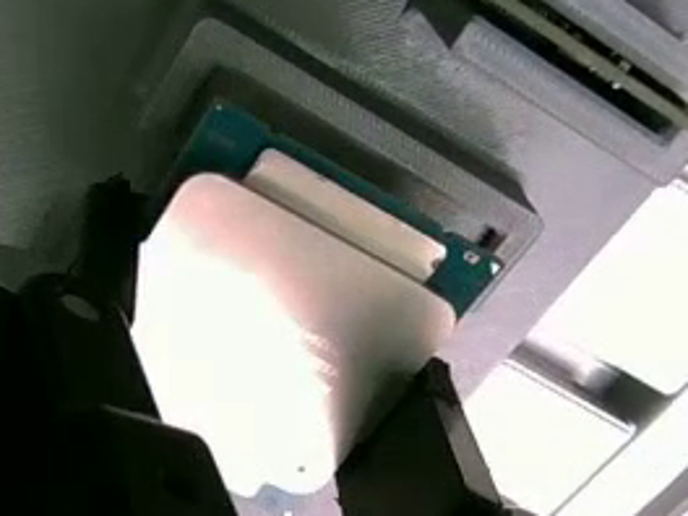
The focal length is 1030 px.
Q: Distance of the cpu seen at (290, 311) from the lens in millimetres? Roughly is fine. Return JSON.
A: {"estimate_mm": 141}
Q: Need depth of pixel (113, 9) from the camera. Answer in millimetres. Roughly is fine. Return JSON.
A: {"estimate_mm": 144}
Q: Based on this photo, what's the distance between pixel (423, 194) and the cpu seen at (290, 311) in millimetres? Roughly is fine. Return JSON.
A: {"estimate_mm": 26}
